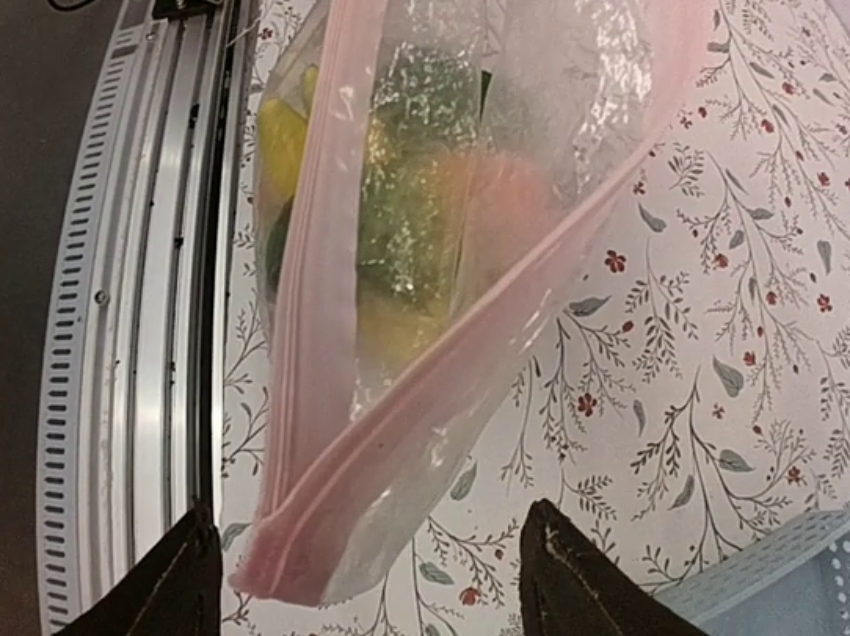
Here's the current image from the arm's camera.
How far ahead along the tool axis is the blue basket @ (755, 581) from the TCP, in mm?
39
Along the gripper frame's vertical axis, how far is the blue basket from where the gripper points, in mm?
down by 155
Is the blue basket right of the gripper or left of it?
right
